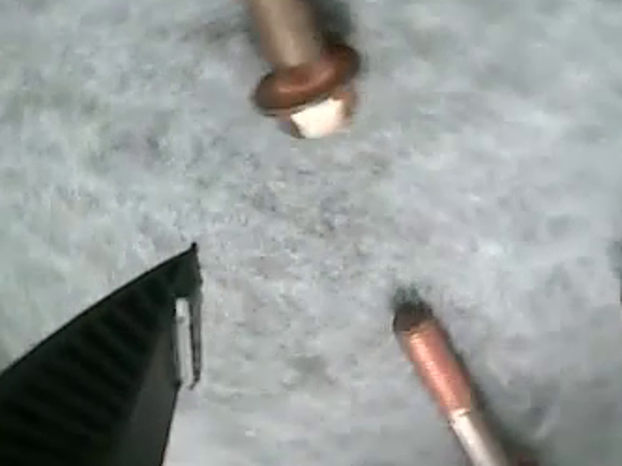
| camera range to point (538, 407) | 21.3 cm |
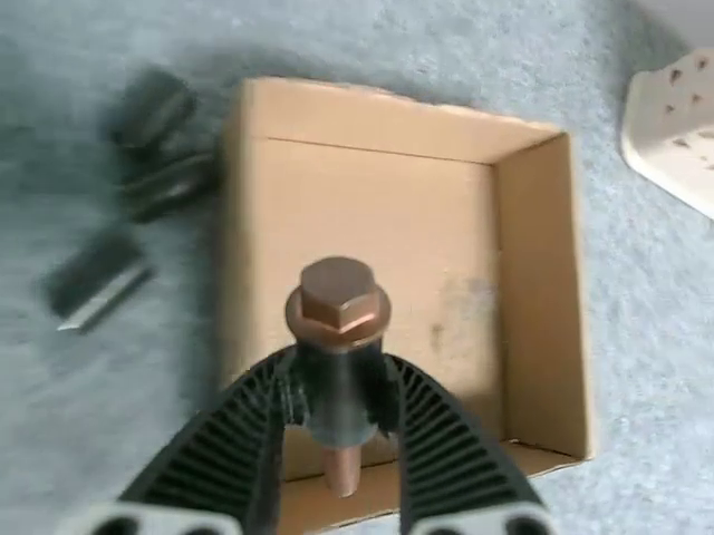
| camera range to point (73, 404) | 18.6 cm |
